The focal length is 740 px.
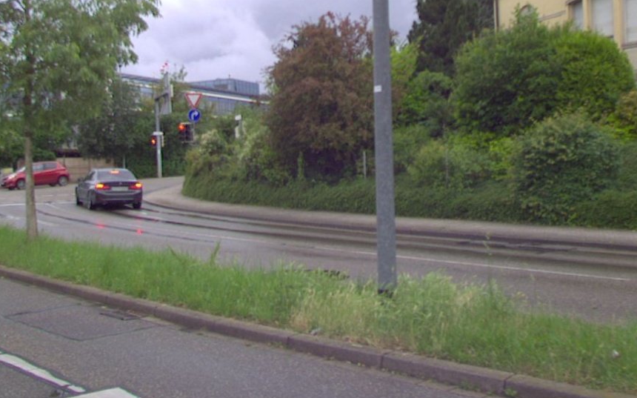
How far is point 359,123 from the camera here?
74.8 ft

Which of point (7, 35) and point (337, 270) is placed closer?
point (337, 270)

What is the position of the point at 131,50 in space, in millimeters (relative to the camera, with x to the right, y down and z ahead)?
(-3063, -2373, 11922)

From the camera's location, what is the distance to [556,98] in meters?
19.3

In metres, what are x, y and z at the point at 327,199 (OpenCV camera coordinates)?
(0.25, -0.01, 21.88)

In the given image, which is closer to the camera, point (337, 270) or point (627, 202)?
point (337, 270)

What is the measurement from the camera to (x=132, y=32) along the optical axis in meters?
13.1

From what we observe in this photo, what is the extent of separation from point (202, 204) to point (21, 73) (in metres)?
16.4

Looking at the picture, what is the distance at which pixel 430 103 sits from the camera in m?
27.5

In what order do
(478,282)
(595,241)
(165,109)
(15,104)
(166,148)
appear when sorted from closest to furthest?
1. (478,282)
2. (15,104)
3. (595,241)
4. (165,109)
5. (166,148)

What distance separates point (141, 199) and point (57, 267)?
15802 mm

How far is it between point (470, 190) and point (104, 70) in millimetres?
10623

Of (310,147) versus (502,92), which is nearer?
(502,92)

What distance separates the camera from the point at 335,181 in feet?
77.8

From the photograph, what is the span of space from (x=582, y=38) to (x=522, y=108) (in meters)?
2.31

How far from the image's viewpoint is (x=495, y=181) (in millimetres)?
18989

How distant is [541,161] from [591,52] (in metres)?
4.27

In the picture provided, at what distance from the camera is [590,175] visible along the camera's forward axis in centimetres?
1584

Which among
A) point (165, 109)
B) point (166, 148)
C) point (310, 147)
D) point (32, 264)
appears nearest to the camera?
point (32, 264)

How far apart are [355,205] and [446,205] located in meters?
3.17

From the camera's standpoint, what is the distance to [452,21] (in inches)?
1086

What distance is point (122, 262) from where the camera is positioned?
30.9ft

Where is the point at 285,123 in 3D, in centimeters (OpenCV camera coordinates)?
(-106, -234, 2339)
